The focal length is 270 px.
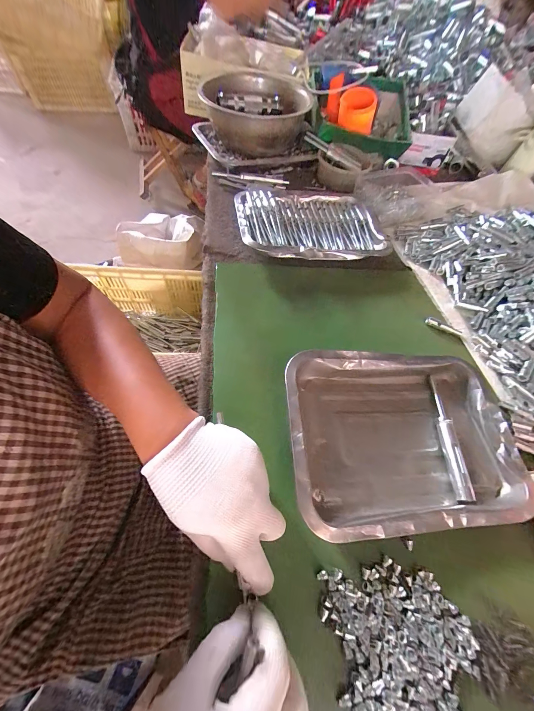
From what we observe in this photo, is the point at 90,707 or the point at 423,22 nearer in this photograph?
the point at 90,707

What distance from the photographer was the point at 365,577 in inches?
9.54

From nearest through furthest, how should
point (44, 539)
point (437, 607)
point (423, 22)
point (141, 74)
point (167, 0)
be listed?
1. point (44, 539)
2. point (437, 607)
3. point (167, 0)
4. point (423, 22)
5. point (141, 74)

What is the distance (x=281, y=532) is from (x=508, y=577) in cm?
23.2

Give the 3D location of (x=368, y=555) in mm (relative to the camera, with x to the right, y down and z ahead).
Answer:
(96, 190, 253)

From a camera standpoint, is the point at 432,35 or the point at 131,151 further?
the point at 131,151

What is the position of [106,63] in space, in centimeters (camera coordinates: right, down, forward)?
(-91.6, -166.2, 151.3)

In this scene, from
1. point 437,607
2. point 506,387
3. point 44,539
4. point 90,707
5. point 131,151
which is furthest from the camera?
point 131,151

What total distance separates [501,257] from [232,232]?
45.9cm

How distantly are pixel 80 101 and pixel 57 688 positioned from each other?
2.327 metres

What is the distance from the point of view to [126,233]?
848mm

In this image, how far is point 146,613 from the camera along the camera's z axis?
1.003 ft

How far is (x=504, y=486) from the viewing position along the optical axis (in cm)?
29.1

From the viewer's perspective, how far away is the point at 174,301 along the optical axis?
92.8 cm

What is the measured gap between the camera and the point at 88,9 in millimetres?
1449

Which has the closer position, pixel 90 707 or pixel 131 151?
pixel 90 707

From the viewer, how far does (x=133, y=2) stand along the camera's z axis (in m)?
0.761

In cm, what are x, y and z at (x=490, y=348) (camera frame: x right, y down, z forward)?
(31.7, -1.0, 37.8)

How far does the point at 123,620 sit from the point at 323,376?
1.169 feet

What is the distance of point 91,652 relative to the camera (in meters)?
0.282

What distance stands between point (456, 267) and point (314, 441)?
1.325ft

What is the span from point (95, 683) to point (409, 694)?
53.7 cm

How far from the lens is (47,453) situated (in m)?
0.205
